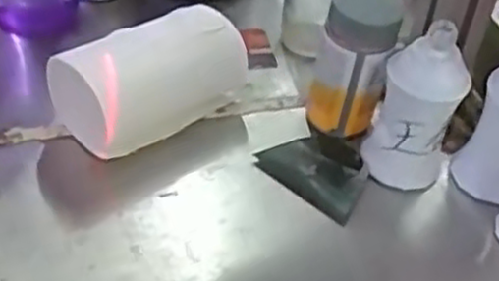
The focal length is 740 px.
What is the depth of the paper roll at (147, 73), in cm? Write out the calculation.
Endpoints: (55, 119), (245, 44)
True size ≈ 15.1 cm
Size in the image = √((245 − 55)² + (119 − 44)²) = 204 px
Distance = focal length × true size ÷ size in the image = 740 × 15.1 ÷ 204 = 54.8 cm
